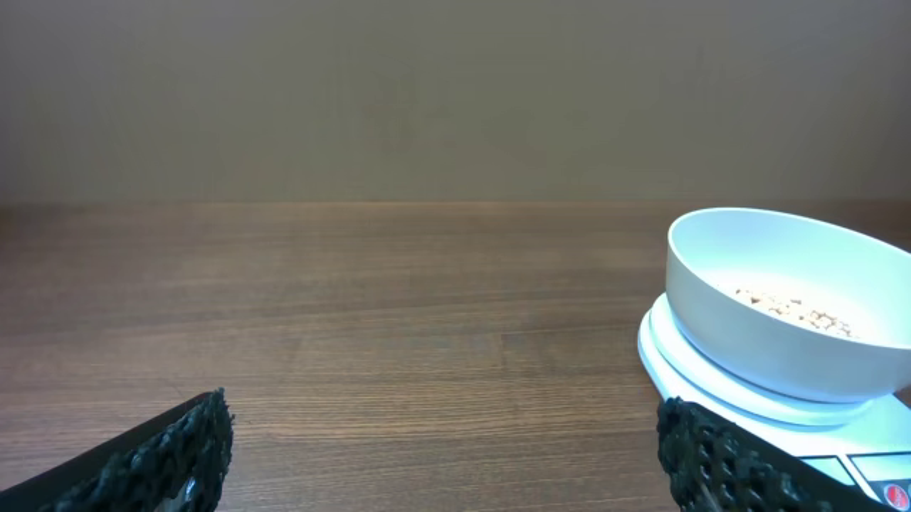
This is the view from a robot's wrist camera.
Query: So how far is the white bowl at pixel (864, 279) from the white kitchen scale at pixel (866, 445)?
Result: Around 12.4 centimetres.
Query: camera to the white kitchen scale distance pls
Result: Around 27.1 centimetres.
